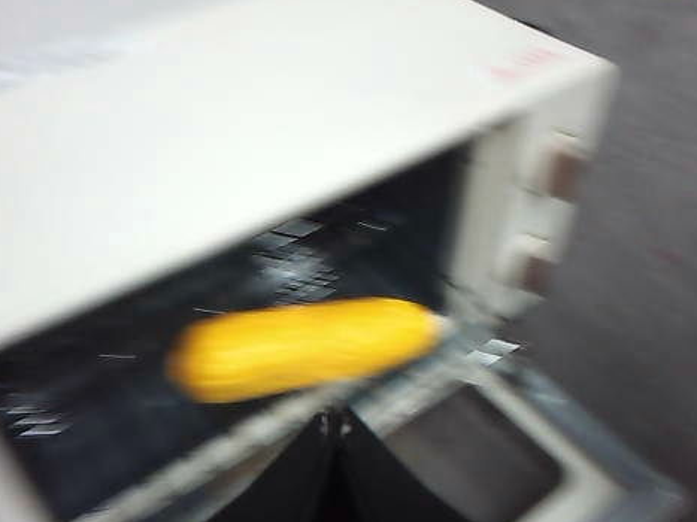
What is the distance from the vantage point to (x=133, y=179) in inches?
11.52

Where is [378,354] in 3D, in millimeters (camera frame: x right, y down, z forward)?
(15, 48, 345)

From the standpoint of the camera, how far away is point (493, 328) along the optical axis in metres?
0.48

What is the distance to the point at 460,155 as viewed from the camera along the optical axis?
1.163 feet

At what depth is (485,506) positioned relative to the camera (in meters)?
0.39

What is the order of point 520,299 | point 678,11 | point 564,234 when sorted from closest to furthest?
point 520,299
point 564,234
point 678,11

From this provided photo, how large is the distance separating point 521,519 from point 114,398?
0.842ft

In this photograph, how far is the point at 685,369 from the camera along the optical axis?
0.45 metres

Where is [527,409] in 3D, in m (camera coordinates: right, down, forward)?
(0.111, 0.092, 0.418)

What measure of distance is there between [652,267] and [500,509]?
9.62 inches

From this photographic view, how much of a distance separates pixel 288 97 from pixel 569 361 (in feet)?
0.86

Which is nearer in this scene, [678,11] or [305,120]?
[305,120]

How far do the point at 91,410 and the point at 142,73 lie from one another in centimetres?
20.6

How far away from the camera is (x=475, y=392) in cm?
44.5

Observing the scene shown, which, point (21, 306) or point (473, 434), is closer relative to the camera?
point (21, 306)

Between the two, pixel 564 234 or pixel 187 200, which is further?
pixel 564 234

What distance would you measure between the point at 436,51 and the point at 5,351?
0.846 ft

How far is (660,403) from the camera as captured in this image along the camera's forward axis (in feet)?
1.43

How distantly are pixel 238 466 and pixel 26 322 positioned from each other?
17.1cm

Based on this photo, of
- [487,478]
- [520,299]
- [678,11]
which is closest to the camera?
[487,478]

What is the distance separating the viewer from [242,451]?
36.4cm

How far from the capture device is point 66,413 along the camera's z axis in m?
0.41

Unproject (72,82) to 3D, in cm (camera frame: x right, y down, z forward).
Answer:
(-14.5, -9.3, 35.9)
